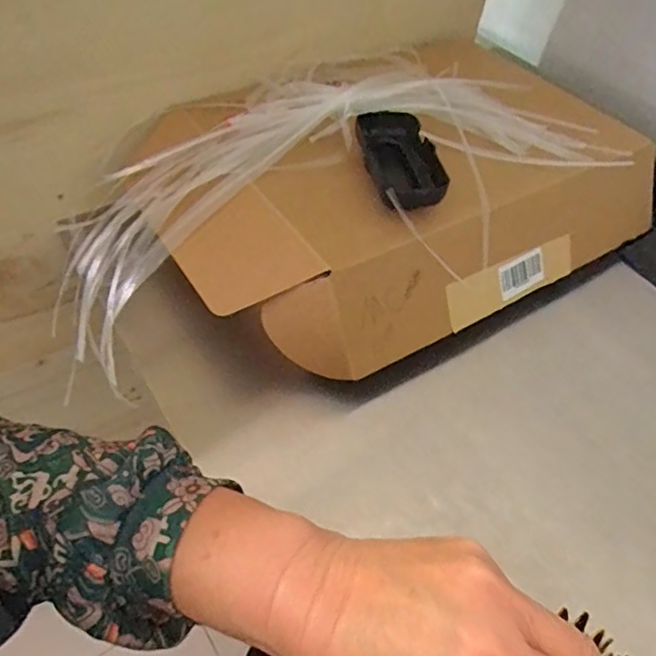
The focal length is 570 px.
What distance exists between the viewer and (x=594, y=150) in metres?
0.50

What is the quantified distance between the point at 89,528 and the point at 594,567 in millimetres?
299

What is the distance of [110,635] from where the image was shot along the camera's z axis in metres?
0.26

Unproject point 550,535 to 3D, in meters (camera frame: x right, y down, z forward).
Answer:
(0.143, 0.134, 0.369)

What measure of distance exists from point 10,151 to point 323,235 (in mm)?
273

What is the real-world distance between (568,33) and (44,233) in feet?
2.04

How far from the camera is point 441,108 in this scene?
46.7cm

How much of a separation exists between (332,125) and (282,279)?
15.2 centimetres

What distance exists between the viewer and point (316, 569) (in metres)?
0.23

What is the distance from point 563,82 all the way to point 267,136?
0.45 metres

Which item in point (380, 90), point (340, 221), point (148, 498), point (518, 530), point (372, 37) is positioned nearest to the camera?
point (148, 498)

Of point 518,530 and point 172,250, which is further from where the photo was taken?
point 172,250

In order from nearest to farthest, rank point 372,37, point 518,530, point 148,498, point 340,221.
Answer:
point 148,498, point 518,530, point 340,221, point 372,37

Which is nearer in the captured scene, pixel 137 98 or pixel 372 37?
pixel 137 98

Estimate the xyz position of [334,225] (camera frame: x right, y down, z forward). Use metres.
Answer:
(0.005, -0.073, 0.412)

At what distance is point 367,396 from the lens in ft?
1.47

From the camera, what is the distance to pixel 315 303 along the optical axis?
1.277ft

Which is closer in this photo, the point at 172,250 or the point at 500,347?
the point at 172,250

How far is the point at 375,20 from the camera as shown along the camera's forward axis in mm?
588

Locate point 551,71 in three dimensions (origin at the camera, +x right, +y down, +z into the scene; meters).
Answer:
(0.278, -0.319, 0.714)

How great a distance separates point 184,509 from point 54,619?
85.8 centimetres

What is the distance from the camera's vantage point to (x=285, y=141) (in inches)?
17.85

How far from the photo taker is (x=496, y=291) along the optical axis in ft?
1.49
